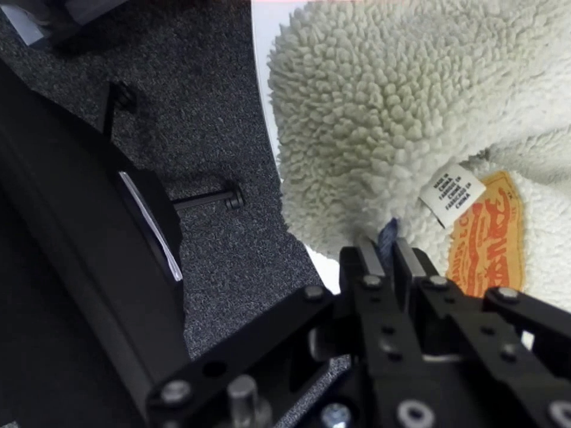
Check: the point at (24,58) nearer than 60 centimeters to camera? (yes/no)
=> No
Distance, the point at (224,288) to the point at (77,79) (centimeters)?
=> 66.8
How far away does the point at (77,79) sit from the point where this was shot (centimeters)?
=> 105.2
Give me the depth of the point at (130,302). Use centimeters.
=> 20.9
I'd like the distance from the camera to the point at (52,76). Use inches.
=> 41.1
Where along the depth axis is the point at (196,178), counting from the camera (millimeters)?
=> 1121
